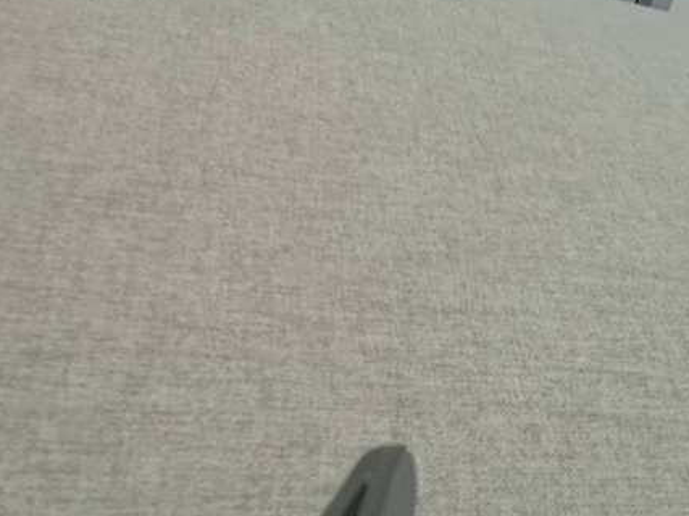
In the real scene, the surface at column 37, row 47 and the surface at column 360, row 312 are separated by 10.7 cm, point to point.
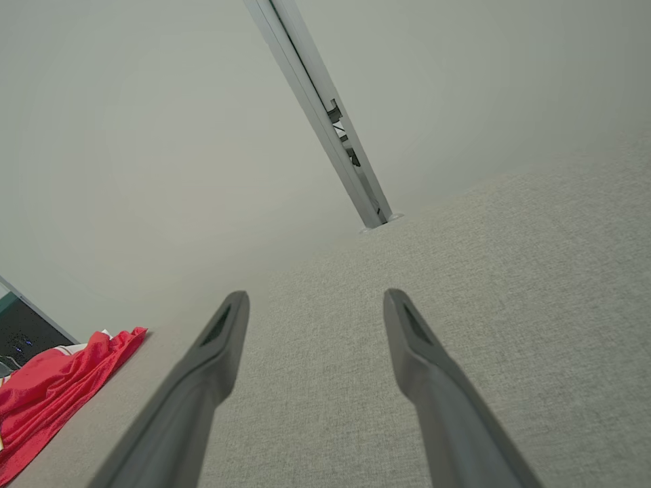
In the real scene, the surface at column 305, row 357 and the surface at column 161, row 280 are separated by 54.4 cm, point to point.
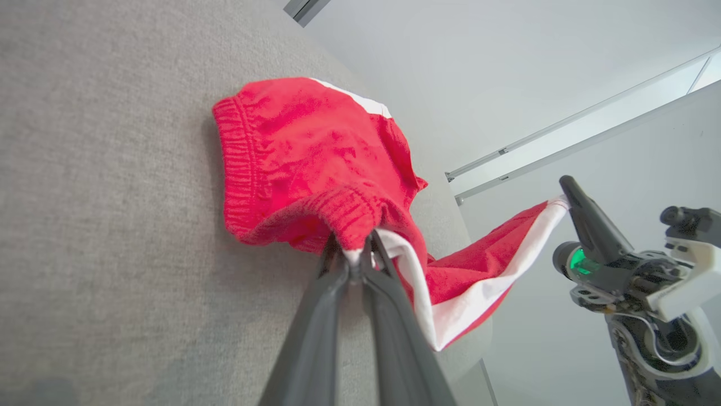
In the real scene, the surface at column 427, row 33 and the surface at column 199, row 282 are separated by 67.4 cm, point to point.
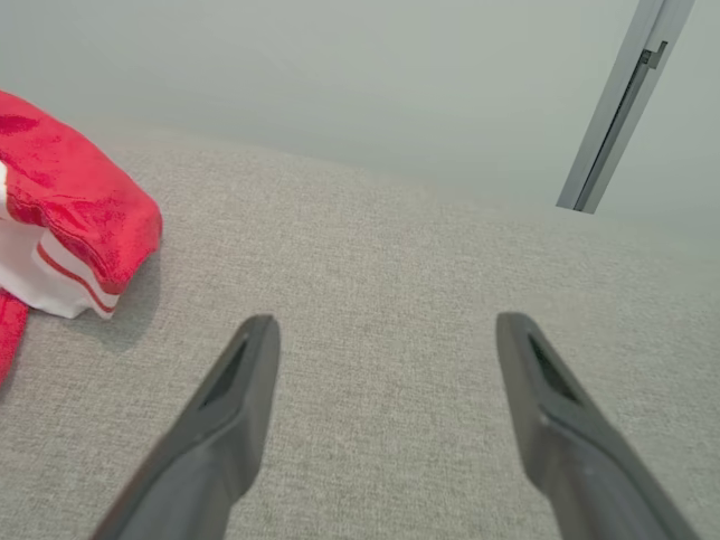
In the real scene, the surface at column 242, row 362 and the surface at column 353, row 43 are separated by 54.2 cm, point to point.
